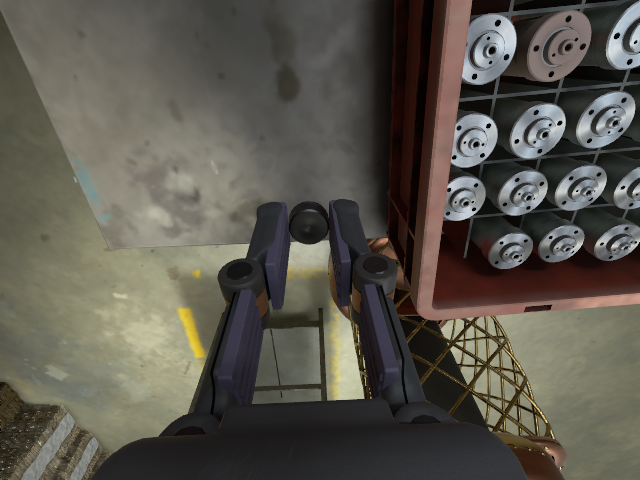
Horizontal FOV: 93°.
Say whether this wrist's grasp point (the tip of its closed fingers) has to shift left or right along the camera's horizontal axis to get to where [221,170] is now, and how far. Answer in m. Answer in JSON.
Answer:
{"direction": "left", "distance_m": 0.089}

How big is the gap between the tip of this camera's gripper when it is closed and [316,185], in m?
0.17

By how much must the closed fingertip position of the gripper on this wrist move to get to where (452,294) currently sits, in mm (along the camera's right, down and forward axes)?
(109, 42, 104)

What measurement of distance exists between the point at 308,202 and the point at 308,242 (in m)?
0.02

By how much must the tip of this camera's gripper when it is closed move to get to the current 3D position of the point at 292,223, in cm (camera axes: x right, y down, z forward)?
(-0.8, -0.8, 0.6)

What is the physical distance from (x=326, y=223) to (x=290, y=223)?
17 mm

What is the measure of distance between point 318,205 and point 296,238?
19 mm

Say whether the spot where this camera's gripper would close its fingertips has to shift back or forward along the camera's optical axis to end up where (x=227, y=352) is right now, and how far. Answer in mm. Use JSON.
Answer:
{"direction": "back", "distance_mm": 58}

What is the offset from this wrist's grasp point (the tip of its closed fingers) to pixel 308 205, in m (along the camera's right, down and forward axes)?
(-0.001, -0.017, 0.007)

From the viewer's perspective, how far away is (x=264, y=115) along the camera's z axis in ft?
0.88

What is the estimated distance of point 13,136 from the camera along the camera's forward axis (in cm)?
104.4

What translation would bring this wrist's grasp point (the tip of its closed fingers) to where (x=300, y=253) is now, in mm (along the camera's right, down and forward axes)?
(-79, 58, 1181)

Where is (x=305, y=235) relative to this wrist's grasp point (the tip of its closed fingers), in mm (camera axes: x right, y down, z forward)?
(-2, -3, 9)

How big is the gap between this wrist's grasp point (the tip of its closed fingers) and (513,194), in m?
0.15

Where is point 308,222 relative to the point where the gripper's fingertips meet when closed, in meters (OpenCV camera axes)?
(0.000, -0.009, 0.006)

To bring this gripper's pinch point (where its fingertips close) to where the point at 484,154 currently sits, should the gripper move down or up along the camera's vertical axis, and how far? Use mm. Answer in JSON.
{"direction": "up", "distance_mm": 55}

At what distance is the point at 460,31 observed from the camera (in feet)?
0.46

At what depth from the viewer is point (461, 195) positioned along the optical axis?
0.665 ft

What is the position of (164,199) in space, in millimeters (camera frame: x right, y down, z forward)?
(-155, -40, 305)

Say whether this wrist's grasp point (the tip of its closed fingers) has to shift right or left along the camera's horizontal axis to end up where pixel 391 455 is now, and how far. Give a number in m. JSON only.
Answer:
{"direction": "right", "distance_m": 0.016}
